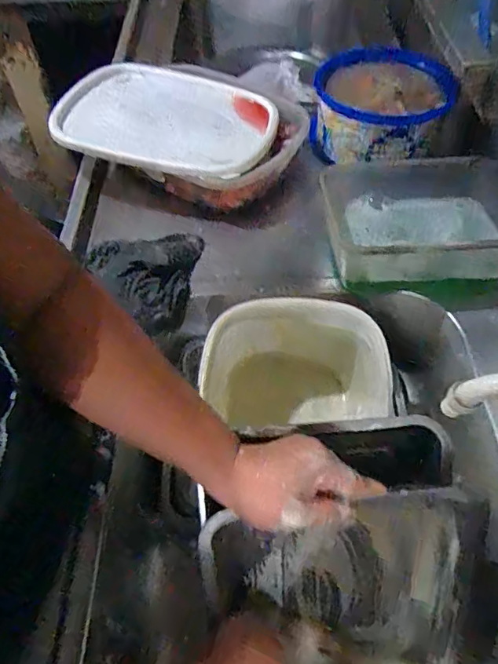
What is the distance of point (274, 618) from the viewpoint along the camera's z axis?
503 millimetres

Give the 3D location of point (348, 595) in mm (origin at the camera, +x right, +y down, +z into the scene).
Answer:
(106, 281, 511)

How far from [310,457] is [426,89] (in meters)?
0.64

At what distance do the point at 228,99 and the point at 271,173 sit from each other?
18.1 cm

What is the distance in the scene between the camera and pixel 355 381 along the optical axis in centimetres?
69.1

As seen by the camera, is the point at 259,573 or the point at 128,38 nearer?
the point at 259,573

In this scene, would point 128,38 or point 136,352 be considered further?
point 128,38

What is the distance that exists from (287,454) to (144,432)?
12.0 centimetres

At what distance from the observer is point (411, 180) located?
0.74m

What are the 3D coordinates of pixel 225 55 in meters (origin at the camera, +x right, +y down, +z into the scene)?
(-0.064, -0.744, 1.285)

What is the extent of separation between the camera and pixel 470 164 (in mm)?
681

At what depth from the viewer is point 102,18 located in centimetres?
138.8

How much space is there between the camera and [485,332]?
636mm

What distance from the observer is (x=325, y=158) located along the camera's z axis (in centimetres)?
81.0

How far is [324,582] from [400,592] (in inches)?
3.20

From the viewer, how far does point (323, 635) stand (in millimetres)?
525

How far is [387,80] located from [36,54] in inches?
45.39

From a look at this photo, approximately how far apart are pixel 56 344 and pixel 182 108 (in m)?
0.56

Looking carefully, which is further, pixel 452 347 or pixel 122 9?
pixel 122 9

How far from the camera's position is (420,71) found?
30.47 inches

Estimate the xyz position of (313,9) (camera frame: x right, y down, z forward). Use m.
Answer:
(0.153, -0.765, 1.133)

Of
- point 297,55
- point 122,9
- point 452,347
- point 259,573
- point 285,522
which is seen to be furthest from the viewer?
point 122,9

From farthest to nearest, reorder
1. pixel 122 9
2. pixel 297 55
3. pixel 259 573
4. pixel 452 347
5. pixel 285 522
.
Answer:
1. pixel 122 9
2. pixel 297 55
3. pixel 452 347
4. pixel 259 573
5. pixel 285 522
